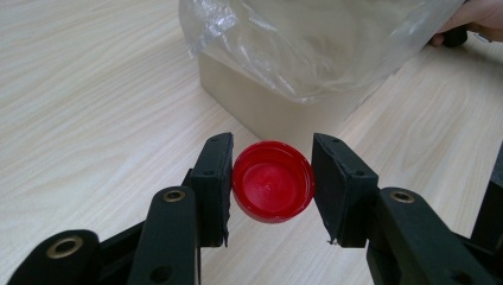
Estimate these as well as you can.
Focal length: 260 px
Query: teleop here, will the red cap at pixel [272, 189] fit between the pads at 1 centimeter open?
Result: No.
